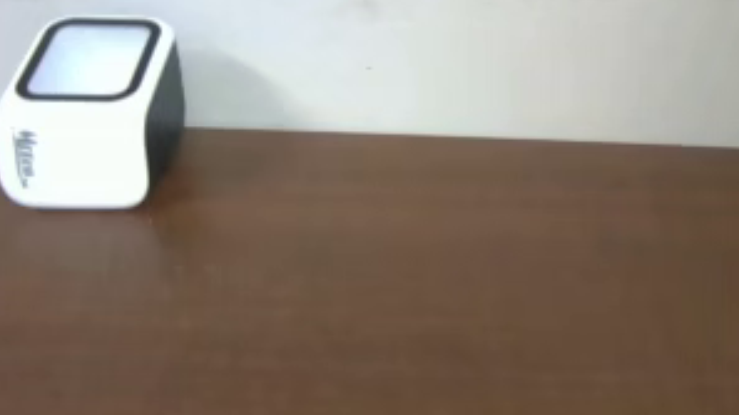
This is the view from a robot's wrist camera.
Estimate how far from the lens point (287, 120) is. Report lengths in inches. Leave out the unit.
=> 25.7
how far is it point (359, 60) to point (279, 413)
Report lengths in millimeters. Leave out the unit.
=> 330
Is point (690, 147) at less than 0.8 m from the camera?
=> Yes
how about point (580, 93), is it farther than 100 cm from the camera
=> No
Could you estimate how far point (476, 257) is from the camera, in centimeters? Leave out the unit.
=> 47.4
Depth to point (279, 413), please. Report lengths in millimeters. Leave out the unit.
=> 365
